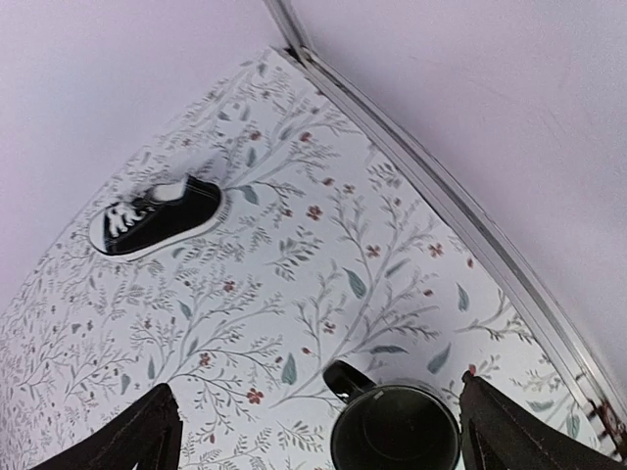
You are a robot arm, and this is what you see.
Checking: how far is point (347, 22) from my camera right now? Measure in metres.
0.318m.
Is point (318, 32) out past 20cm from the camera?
Yes.
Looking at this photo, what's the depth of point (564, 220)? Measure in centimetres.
20.1cm.
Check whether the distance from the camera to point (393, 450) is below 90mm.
No.
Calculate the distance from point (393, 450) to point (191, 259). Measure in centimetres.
31.5cm.
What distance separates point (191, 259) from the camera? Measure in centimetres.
40.0cm.
